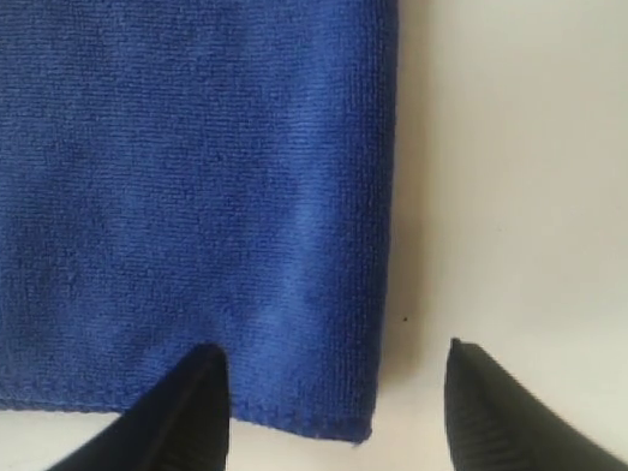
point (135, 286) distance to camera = 0.149 metres
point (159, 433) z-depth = 0.084 metres
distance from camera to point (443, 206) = 0.139 metres
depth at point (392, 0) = 0.132 metres
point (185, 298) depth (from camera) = 0.148 metres
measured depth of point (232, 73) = 0.143 metres
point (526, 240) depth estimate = 0.137 metres
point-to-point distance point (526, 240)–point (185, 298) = 0.083 metres
